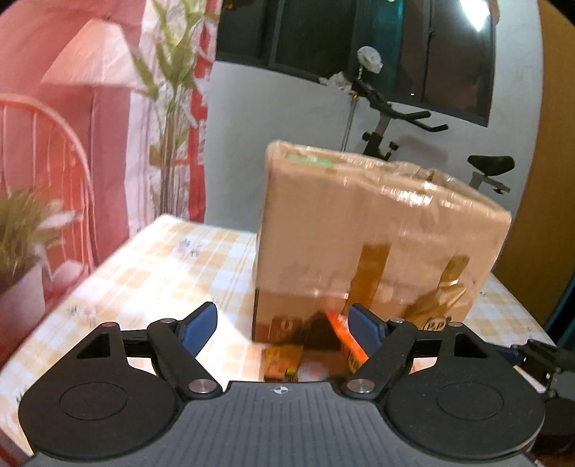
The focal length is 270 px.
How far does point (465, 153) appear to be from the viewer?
1.150 m

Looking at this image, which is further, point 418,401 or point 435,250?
point 435,250

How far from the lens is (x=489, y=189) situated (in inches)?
40.79

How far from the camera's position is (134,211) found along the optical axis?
0.540m

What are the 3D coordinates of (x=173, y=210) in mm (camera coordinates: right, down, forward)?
(-306, -95, 716)

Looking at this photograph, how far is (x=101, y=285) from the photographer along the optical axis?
35.5 centimetres

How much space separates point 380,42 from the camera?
146.4cm

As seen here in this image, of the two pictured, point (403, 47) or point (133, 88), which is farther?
point (403, 47)

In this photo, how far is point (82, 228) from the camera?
0.378 m

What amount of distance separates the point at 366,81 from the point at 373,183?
178.9cm

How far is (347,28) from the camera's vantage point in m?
1.435

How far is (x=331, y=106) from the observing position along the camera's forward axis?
151.5 cm

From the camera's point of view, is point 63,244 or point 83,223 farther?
point 83,223

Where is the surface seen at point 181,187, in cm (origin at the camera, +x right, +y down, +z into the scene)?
(-29.1, -16.3, 72.9)

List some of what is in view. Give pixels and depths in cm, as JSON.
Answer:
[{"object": "smaller yellow-brown packet", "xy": [282, 361], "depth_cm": 28.1}, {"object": "green packet", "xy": [308, 160], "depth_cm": 22.1}, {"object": "cardboard box", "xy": [378, 223], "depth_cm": 23.9}]

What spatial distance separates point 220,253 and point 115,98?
0.364m

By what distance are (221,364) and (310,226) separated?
0.184 m

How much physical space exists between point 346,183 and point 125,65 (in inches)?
18.38
